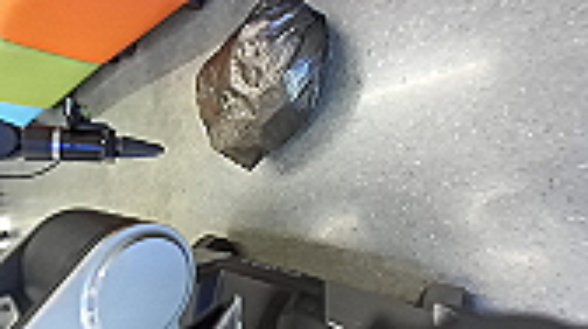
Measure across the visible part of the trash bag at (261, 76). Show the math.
True size ≈ 23.2 cm
Opposite edges: (226, 45), (307, 117)
Apparent size = √((307 - 226)² + (117 - 45)²) = 108 px
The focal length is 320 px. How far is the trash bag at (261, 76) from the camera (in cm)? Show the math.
Distance from the camera = focal length · true size / apparent size = 320 · 23.2 / 108 = 68.7 cm
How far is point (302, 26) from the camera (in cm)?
62.0
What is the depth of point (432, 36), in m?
0.618
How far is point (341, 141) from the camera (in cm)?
71.6
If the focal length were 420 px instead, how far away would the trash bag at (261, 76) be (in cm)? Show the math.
Distance from the camera = focal length · true size / apparent size = 420 · 23.2 / 108 = 90.2 cm
